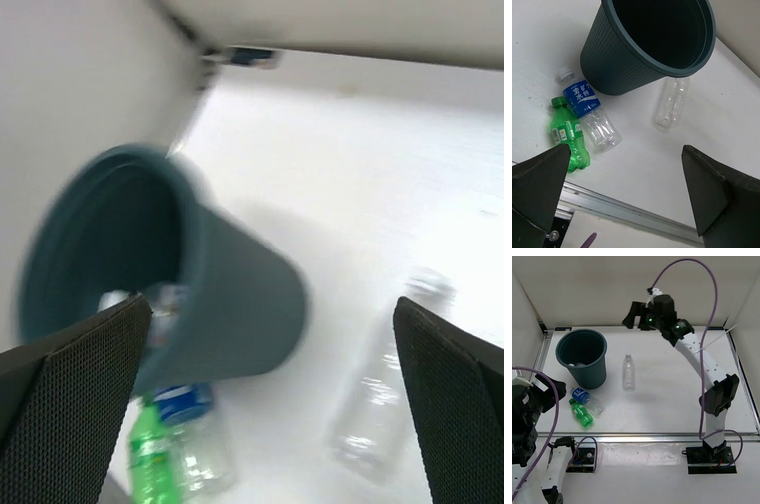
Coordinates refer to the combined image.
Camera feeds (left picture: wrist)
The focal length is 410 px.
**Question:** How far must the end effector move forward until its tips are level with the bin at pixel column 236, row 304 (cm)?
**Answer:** 11.1 cm or so.

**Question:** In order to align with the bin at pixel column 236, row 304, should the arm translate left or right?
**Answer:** The bin at pixel column 236, row 304? left.

